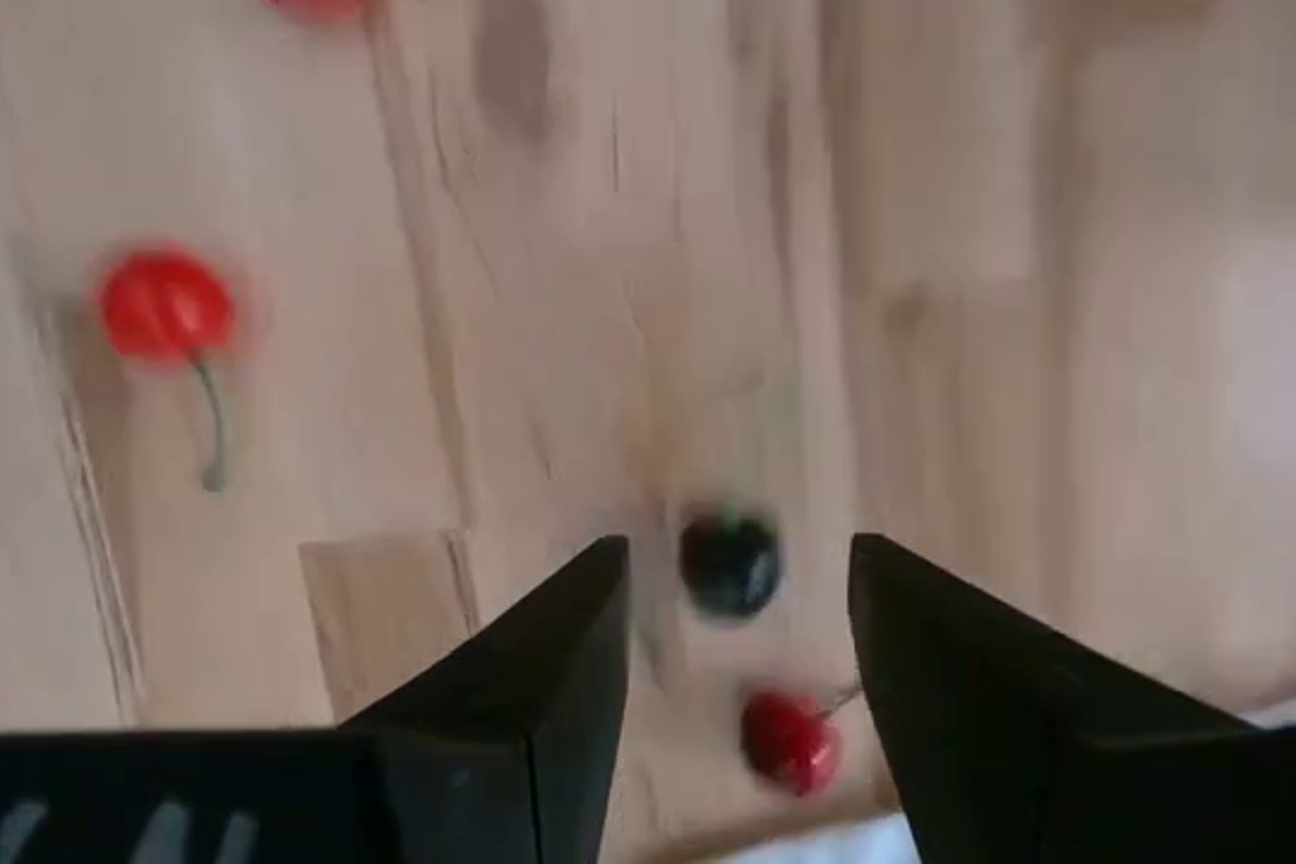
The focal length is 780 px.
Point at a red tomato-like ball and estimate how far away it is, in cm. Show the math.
Pixel: (169, 310)
Endpoints: (166, 250), (166, 361)
Apparent size = 361 - 250 = 111 px
Real size ~ 2.2 cm
Distance = focal length * real size / apparent size = 780 * 2.2 / 111 = 15.5 cm
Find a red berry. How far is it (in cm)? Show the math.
Pixel: (793, 745)
Endpoints: (743, 716), (837, 763)
Apparent size = sqrt((837 - 743)**2 + (763 - 716)**2) = 105 px
Real size ~ 2.4 cm
Distance = focal length * real size / apparent size = 780 * 2.4 / 105 = 17.8 cm
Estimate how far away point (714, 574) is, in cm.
16.8
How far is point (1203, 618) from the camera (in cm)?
19.1
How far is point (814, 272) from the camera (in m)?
0.175
